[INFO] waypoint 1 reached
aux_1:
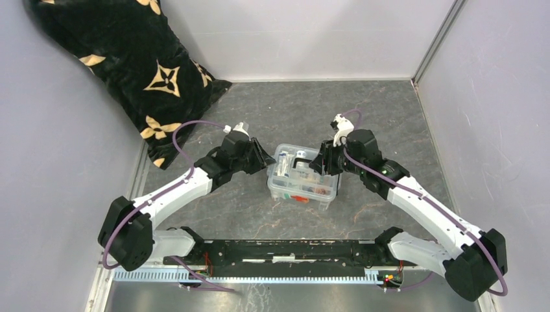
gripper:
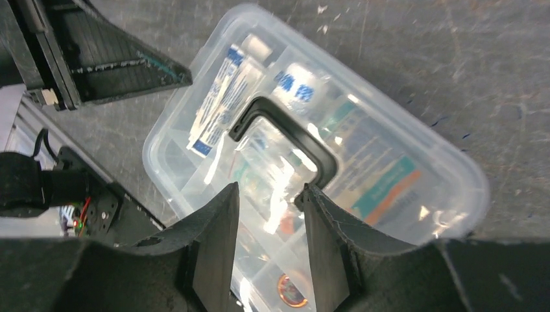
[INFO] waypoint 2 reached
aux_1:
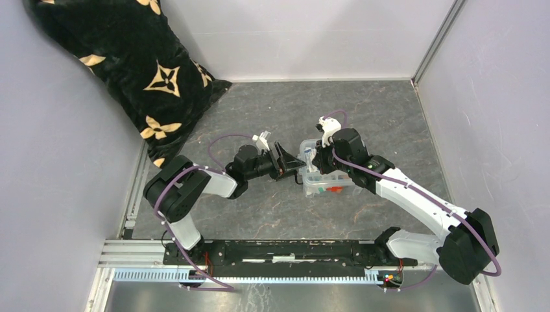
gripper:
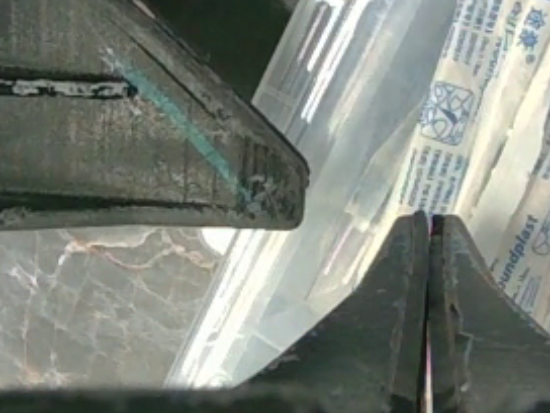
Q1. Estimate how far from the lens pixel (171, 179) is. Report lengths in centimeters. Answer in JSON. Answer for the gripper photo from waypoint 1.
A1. {"answer_cm": 23.9}

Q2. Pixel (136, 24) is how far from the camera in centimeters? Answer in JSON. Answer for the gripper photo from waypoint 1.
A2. {"answer_cm": 46.4}

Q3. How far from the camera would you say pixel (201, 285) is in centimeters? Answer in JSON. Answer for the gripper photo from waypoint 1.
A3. {"answer_cm": 6.7}

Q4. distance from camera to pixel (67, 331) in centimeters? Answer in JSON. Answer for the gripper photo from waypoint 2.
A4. {"answer_cm": 34.5}

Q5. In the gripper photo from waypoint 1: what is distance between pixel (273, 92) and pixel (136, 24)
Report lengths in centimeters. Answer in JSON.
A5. {"answer_cm": 38.8}

